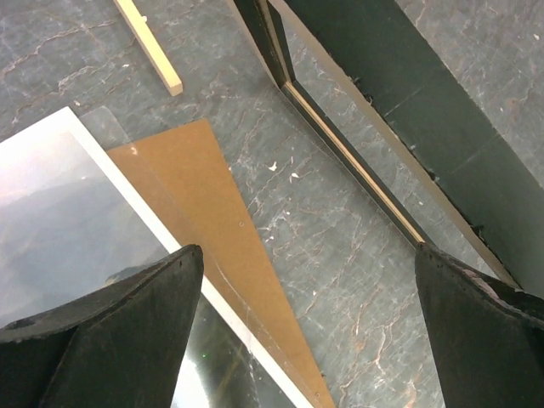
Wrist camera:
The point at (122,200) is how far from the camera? About 36.6cm.
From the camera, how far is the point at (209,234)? About 37.5cm.
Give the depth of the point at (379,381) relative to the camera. About 39.0cm.
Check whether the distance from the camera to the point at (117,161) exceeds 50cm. No.
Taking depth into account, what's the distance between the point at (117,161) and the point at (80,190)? About 4.3cm.
